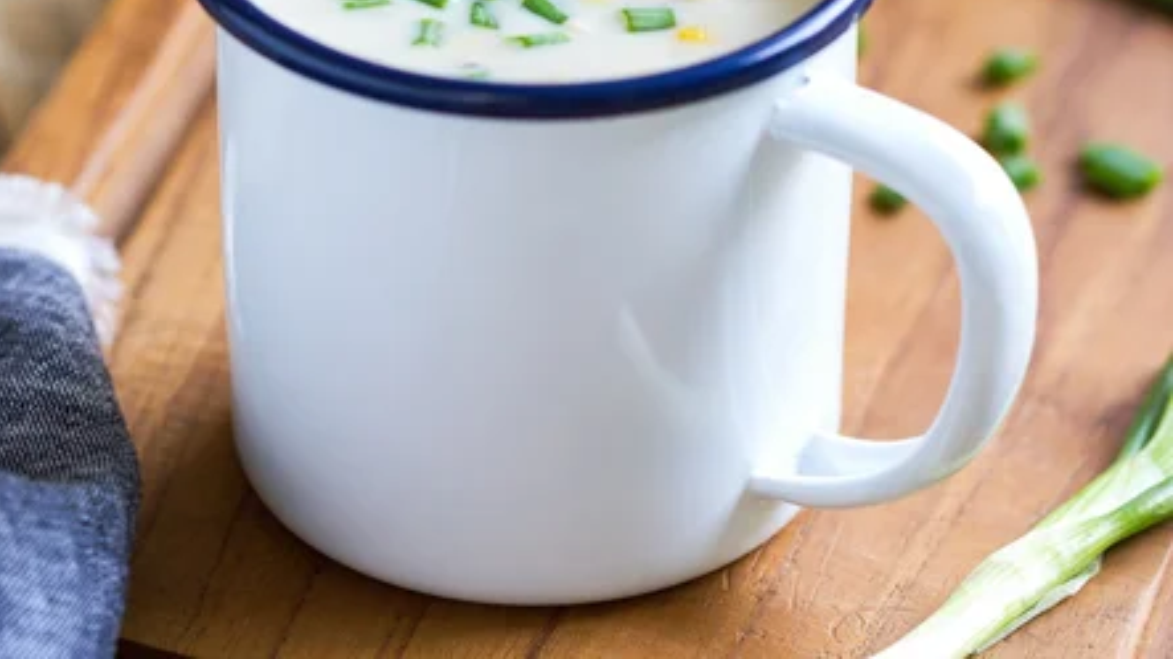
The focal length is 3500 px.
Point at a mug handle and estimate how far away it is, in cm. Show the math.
Position in the image: (983, 289)
Edge pixels: (914, 109), (920, 485)
Span in pixels = sqrt((920 - 914)^2 + (485 - 109)^2) = 376 px
Real span: about 4.6 cm
Distance from the camera = focal length * real span / span in pixels = 3500 * 4.6 / 376 = 42.8 cm
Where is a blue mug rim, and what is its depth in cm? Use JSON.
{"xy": [536, 96], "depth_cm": 41.4}
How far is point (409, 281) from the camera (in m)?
0.434
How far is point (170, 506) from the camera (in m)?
0.485
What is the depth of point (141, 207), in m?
0.555
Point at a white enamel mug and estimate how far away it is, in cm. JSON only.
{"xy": [567, 228], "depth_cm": 42.7}
